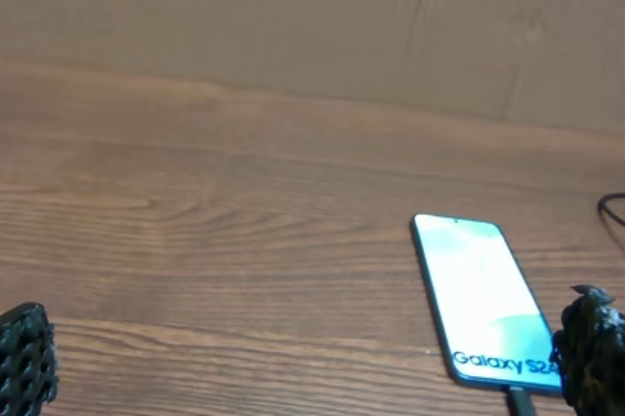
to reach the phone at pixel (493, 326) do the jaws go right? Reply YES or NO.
YES.
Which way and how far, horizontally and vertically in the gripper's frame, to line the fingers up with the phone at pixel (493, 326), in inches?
5.2in to the right / 6.7in down.
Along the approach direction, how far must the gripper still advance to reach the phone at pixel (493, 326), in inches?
Approximately 6.7in.
